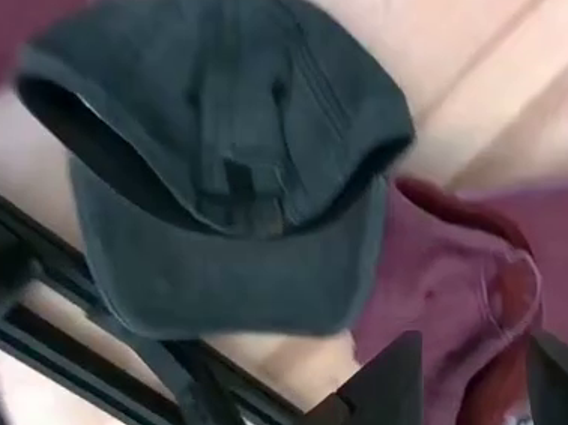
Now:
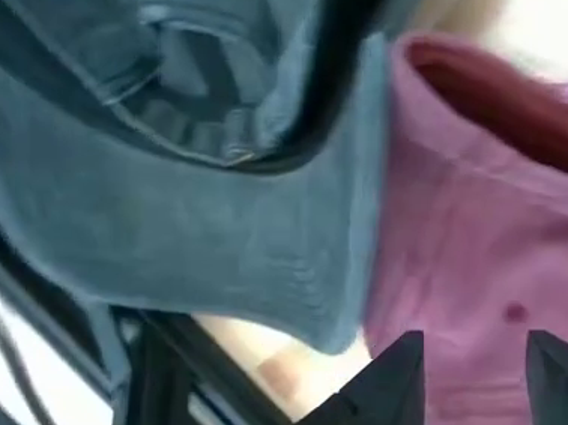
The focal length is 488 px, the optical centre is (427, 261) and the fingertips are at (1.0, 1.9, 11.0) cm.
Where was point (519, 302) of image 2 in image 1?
[431, 288]
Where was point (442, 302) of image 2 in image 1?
[395, 295]
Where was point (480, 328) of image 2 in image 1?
[415, 306]
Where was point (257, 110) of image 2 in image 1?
[286, 204]
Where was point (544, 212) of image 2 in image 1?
[446, 243]
